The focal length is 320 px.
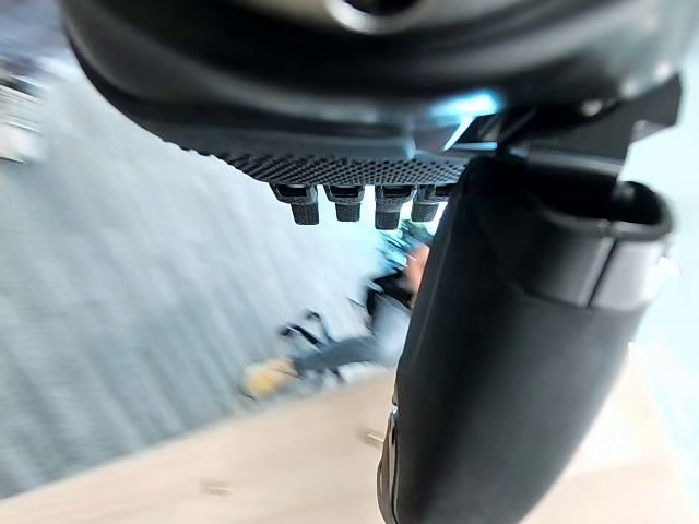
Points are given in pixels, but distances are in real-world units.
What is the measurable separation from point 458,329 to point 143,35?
0.060 m

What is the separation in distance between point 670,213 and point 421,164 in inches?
1.57

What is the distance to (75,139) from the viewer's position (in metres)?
0.928

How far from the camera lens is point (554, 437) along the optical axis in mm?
56

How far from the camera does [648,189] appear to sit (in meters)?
0.050

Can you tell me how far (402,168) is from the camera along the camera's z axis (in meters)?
0.068

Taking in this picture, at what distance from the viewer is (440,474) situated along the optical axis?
2.48 inches

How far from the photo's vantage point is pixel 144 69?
0.043m

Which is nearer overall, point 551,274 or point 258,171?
point 551,274

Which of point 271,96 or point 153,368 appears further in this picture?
point 153,368

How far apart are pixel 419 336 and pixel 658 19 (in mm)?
55

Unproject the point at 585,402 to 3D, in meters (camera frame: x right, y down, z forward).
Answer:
(0.036, 0.020, 0.053)

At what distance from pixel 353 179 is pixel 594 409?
7.0cm

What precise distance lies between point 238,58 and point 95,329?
103.5cm

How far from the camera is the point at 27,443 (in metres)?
0.623

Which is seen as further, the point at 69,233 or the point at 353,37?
the point at 69,233

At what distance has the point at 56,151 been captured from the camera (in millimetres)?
874

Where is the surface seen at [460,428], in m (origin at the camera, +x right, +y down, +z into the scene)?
(0.017, 0.027, 0.059)

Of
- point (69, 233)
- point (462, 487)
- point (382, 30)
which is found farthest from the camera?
point (69, 233)

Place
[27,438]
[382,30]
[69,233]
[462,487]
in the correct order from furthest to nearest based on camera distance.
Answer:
[69,233] > [27,438] > [462,487] > [382,30]

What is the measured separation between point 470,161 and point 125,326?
107.3cm

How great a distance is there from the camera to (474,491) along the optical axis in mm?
62

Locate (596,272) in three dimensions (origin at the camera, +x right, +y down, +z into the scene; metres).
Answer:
(0.032, -0.001, 0.045)
